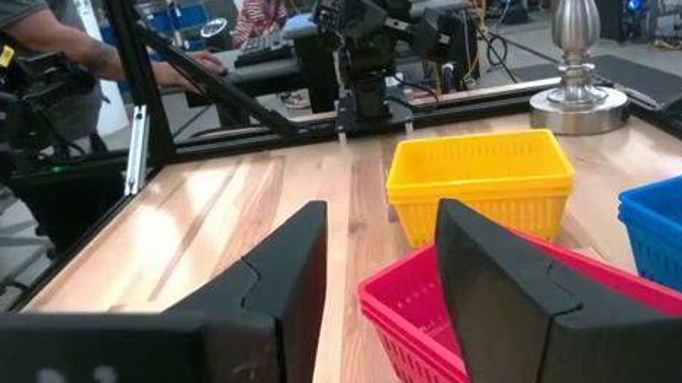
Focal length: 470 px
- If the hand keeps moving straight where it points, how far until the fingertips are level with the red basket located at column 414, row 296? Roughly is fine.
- 16 cm
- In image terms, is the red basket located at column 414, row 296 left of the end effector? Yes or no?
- no
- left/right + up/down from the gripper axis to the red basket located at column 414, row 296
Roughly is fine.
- 4 cm right / 15 cm down
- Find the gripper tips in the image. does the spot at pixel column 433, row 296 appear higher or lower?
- lower
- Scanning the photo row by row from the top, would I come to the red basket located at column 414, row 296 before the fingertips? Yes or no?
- no
